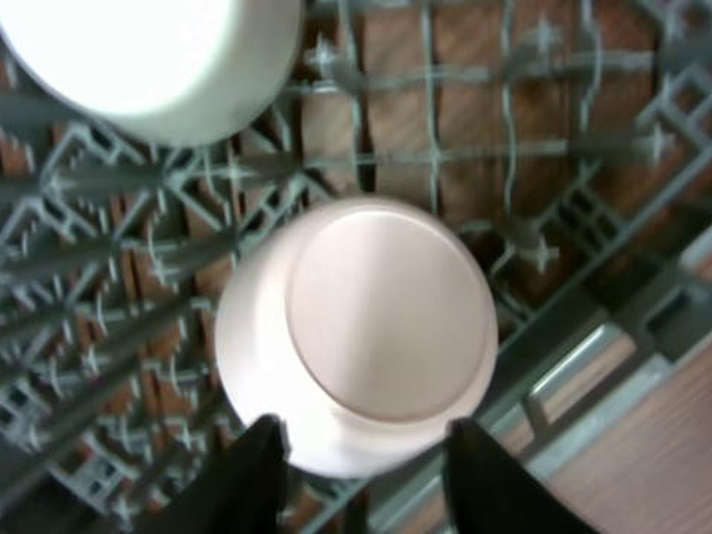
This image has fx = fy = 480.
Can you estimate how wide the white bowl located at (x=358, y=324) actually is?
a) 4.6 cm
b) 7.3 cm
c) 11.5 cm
c)
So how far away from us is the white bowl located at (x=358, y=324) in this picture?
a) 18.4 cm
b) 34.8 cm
a)
